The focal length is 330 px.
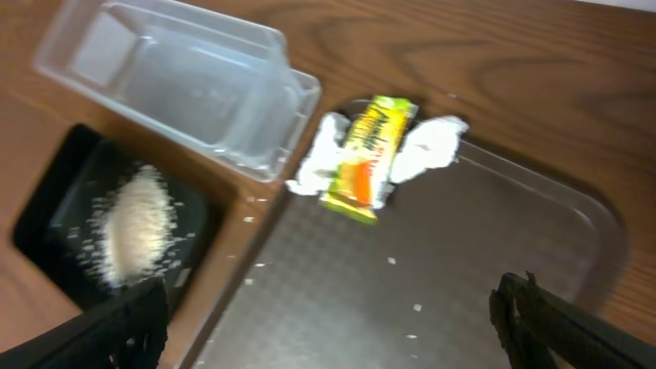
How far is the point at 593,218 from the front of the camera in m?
0.287

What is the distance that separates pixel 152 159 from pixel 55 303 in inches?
9.09

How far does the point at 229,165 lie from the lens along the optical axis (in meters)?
0.409

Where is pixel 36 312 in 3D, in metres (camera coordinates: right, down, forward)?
(-0.391, 0.175, 0.446)

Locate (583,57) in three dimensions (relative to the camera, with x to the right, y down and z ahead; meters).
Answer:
(0.254, -0.123, 0.323)

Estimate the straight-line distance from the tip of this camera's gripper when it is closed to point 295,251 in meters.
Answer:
0.270

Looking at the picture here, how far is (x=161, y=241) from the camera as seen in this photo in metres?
0.409

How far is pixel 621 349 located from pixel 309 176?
29.5 cm

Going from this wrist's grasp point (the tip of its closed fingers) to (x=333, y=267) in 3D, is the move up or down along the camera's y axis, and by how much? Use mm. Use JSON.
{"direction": "down", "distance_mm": 52}

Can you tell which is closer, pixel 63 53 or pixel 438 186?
pixel 438 186

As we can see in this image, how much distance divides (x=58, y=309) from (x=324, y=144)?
41.7cm

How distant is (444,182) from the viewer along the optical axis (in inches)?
13.07

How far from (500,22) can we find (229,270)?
0.405m

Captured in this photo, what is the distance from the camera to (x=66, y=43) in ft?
1.344

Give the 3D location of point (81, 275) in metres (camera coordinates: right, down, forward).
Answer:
(-0.321, 0.122, 0.434)

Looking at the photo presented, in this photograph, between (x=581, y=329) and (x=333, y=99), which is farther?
(x=333, y=99)

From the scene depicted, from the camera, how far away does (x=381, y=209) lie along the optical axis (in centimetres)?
34.4

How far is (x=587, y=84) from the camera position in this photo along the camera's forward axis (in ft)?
1.038

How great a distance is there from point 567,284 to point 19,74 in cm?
84.0

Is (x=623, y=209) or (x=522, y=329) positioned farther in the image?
(x=623, y=209)

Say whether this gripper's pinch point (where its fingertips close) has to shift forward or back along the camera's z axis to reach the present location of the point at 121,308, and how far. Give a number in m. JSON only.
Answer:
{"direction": "back", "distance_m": 0.020}

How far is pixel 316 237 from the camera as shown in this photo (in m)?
0.357

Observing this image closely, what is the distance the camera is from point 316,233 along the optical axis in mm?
358

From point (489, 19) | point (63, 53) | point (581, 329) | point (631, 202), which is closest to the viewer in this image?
point (581, 329)

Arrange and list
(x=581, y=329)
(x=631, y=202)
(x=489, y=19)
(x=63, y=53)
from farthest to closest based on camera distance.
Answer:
(x=63, y=53) > (x=489, y=19) > (x=631, y=202) > (x=581, y=329)

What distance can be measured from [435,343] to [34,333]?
51.1 centimetres

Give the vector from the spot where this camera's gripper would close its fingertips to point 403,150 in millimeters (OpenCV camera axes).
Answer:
(75, -66, 225)
